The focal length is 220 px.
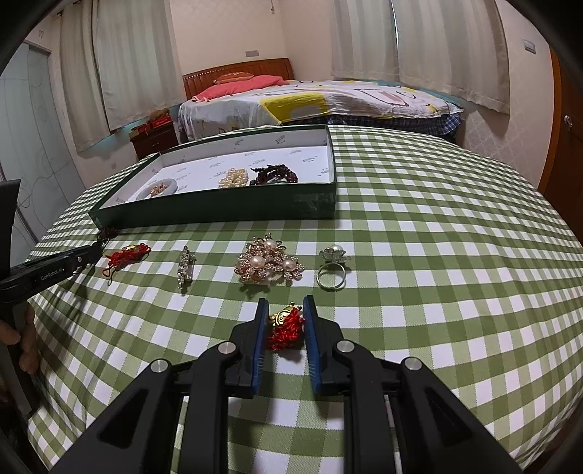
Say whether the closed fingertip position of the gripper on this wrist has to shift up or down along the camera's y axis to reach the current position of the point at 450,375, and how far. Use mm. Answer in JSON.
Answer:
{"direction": "down", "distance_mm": 32}

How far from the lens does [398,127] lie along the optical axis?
0.783m

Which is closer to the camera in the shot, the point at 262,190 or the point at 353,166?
the point at 262,190

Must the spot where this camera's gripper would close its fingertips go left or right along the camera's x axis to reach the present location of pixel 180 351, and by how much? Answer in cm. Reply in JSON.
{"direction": "left", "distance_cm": 6.5}

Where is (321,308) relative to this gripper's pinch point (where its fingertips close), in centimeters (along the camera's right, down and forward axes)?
(2.1, -0.2, 0.0)

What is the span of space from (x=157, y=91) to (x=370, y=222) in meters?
2.619

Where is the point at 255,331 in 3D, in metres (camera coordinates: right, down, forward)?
(-0.012, 0.033, 0.086)

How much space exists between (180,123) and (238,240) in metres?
2.483

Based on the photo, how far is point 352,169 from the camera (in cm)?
26.1

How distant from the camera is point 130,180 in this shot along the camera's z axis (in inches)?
12.11

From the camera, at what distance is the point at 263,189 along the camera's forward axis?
0.177 m

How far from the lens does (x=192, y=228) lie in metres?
0.209

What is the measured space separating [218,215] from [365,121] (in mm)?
756

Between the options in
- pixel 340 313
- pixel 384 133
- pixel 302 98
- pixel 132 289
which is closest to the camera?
pixel 340 313

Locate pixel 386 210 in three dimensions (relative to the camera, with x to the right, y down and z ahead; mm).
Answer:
(96, -37, 192)

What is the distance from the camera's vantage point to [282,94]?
0.587 metres

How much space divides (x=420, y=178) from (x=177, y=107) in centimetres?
256.9

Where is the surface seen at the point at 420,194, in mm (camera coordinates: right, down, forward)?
(151, -62, 208)

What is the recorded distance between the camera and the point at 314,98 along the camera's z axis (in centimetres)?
57.0

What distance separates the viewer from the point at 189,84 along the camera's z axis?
70.29 inches

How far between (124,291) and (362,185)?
0.855ft

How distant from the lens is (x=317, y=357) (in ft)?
0.231

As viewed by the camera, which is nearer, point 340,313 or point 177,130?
point 340,313

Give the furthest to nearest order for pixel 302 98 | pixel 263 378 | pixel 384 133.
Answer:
1. pixel 302 98
2. pixel 384 133
3. pixel 263 378

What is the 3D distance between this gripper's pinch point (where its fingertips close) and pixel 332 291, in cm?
3.2

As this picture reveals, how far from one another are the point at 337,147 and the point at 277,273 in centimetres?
27.3
